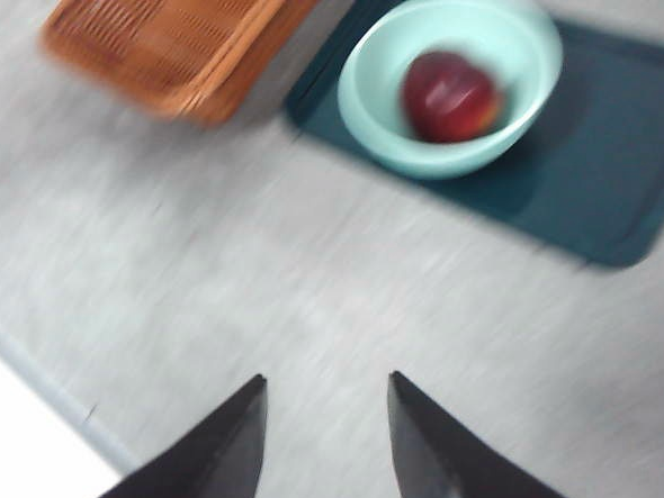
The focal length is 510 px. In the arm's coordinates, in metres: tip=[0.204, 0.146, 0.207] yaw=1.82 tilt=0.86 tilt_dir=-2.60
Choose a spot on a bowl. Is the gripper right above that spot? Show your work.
Bowl: pixel (374, 96)
Spot straight below the gripper: (427, 457)
Gap right in the image ≈ -0.012 m
Gap up in the image ≈ 0.219 m
Image right, in the arm's axes = (cos(yaw), sin(yaw)) = (cos(1.82), sin(1.82)) = (-0.247, 0.969)
Image up, in the arm's axes = (-sin(yaw), cos(yaw)) = (-0.969, -0.247)
Move = gap right * image right + gap up * image up = -0.012 * (-0.247, 0.969) + 0.219 * (-0.969, -0.247) = (-0.209, -0.066) m
New position = tip + move = (0.204, 0.146) + (-0.209, -0.066) = (-0.005, 0.080) m
Distance to move = sqrt((-0.209)^2 + (-0.066)^2) = 0.219 m
Lined up (within 0.02 m)? 0.219 >= 0.02, so no
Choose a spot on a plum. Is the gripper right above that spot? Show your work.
Plum: pixel (448, 96)
Spot straight below the gripper: (427, 457)
Gap right in the image ≈ 0.035 m
Gap up in the image ≈ 0.190 m
Image right, in the arm's axes = (cos(yaw), sin(yaw)) = (cos(1.82), sin(1.82)) = (-0.247, 0.969)
Image up, in the arm's axes = (-sin(yaw), cos(yaw)) = (-0.969, -0.247)
Move = gap right * image right + gap up * image up = 0.035 * (-0.247, 0.969) + 0.190 * (-0.969, -0.247) = (-0.193, -0.013) m
New position = tip + move = (0.204, 0.146) + (-0.193, -0.013) = (0.011, 0.133) m
Distance to move = sqrt((-0.193)^2 + (-0.013)^2) = 0.193 m
Lined up (within 0.02 m)? 0.193 >= 0.02, so no
